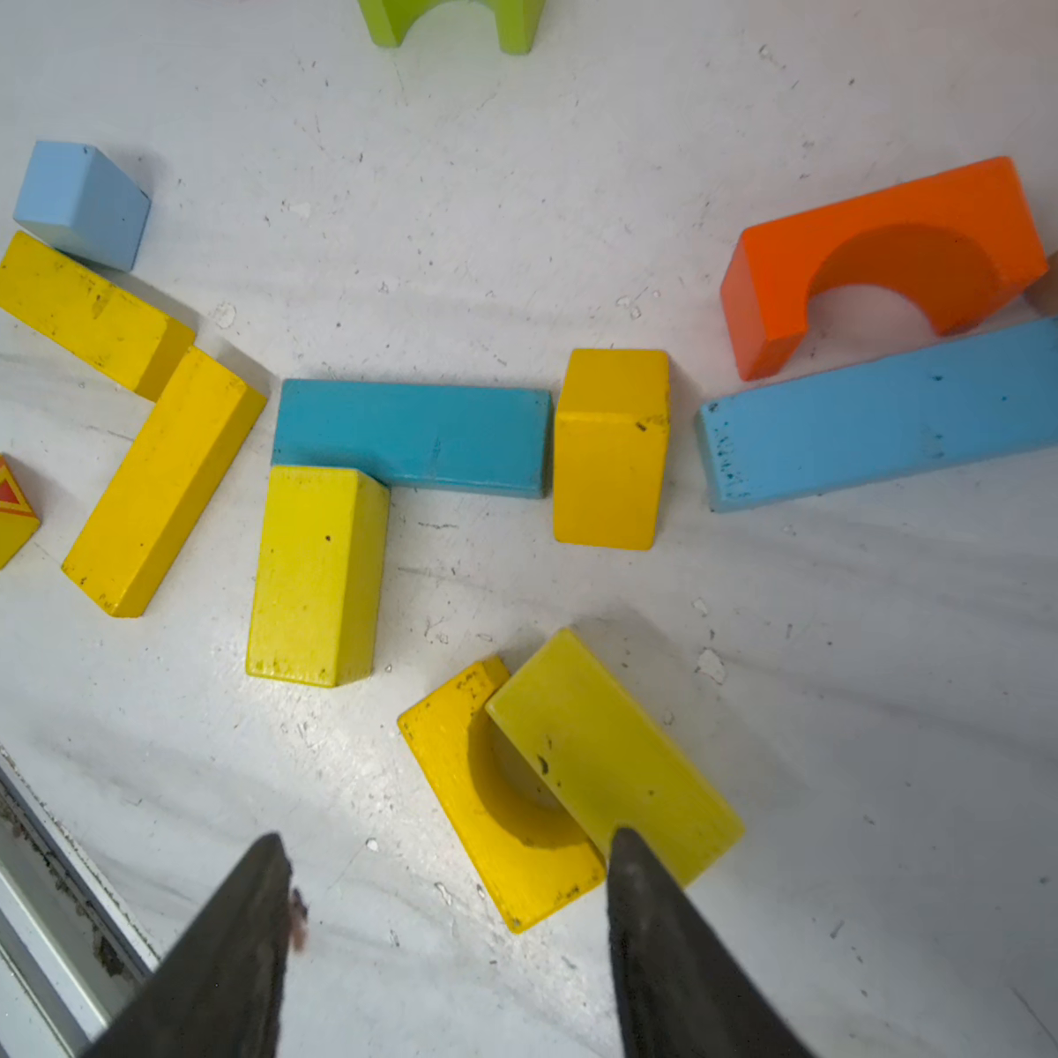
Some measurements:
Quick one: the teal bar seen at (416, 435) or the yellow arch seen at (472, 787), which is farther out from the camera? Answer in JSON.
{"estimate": "teal bar"}
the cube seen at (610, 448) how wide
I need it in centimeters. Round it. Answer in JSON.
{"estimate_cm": 3}
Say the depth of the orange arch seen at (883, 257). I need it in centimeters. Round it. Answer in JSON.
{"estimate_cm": 16}
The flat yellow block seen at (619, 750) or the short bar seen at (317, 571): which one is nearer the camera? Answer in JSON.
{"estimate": "flat yellow block"}
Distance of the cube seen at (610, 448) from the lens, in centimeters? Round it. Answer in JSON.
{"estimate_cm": 16}
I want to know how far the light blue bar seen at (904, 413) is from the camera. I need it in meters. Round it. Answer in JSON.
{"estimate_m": 0.15}
